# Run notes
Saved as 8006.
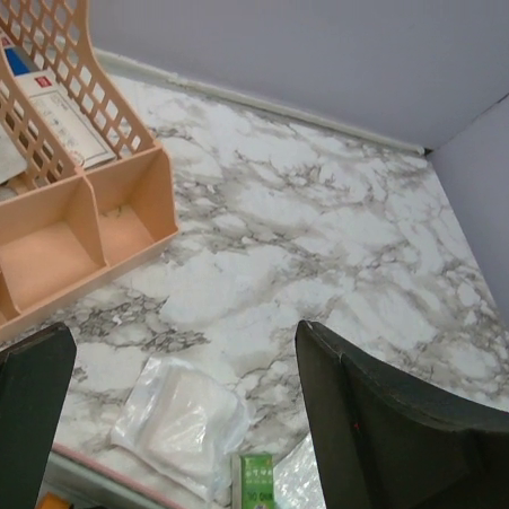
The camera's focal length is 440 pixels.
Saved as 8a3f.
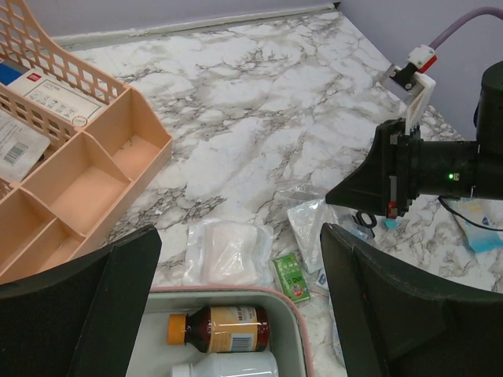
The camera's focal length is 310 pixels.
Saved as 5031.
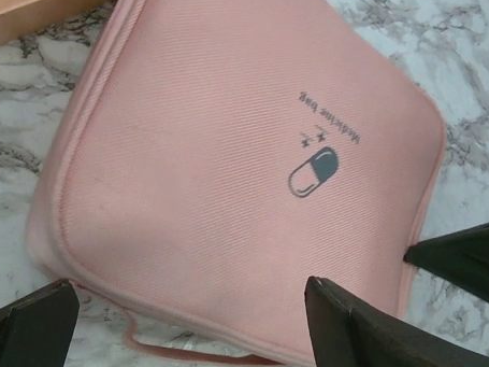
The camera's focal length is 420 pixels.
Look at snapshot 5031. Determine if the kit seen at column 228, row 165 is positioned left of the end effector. No
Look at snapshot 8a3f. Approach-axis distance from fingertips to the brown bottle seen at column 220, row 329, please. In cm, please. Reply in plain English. Approximately 0.8 cm.
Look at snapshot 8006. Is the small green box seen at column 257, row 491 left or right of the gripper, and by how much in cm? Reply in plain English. Looks like 5.0 cm to the right.
